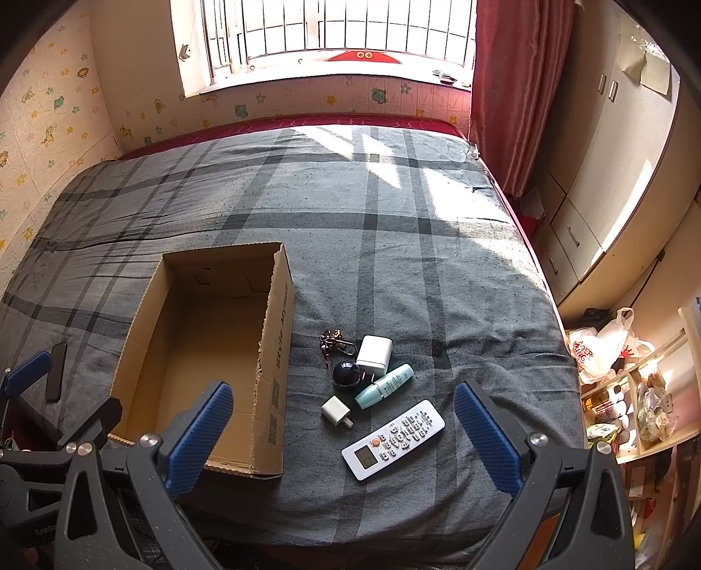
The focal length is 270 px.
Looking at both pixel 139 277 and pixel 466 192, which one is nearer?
pixel 139 277

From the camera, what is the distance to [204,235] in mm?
551

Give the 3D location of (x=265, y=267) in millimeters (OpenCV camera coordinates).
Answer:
(-123, -56, 399)

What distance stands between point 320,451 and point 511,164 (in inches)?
51.85

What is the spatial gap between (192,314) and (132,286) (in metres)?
0.228

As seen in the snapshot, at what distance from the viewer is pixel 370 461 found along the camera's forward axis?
29.1 cm

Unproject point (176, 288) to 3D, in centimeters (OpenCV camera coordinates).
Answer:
(-29.3, -2.7, 40.1)

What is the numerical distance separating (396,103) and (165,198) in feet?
3.565

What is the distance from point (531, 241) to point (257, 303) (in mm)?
1406

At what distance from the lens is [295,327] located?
0.418 m

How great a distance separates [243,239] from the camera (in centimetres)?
53.3

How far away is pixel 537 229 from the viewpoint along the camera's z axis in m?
1.110

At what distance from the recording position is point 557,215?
3.073 ft

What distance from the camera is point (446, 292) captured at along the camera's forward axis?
1.466ft

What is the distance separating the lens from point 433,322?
0.413 m

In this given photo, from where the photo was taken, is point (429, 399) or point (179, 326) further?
point (179, 326)

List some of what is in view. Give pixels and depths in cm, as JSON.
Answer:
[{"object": "open cardboard box", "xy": [281, 333], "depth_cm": 33.8}, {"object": "bed", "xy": [394, 245], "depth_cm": 51.3}]

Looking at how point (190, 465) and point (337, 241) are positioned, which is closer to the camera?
point (190, 465)
